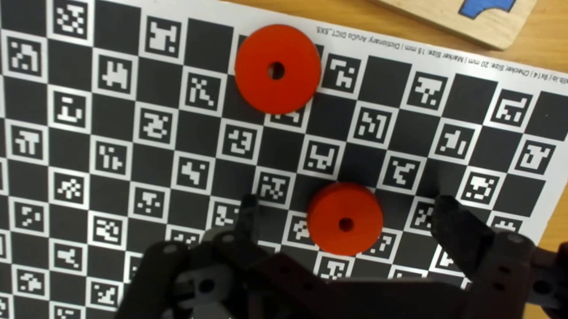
Query: distance from the checkerboard at (153, 164) to the orange disc at (345, 207) in centimetres? Answer in JSON.
Result: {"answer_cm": 9.5}
Query: is the orange disc at (345, 207) closer than 20 centimeters to the camera
Answer in JSON.
Result: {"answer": true}
Query: Work out how far the spot at (292, 217) is from the spot at (505, 101). Measure in centimetres. Answer in JSON.
Result: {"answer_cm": 11.4}
Query: From the camera, how far is the spot at (71, 103) in centimetres? Answer in JSON.
Result: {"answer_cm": 15.2}
